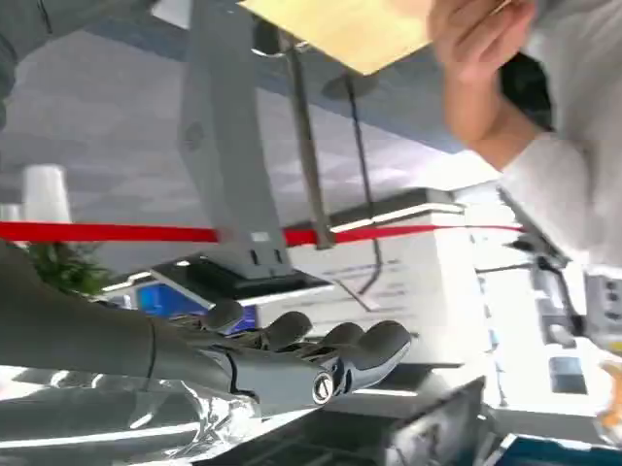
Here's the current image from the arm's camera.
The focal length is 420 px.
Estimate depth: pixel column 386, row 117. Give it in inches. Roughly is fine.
Approx. 112 in.
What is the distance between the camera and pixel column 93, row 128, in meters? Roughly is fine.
Approx. 2.14 m.
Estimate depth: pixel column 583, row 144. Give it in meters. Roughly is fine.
Approx. 0.69 m.
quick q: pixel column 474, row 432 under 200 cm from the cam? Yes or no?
No.
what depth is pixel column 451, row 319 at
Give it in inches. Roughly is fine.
Approx. 180 in.
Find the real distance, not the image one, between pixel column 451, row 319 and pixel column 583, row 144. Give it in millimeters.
Approx. 4164 mm.
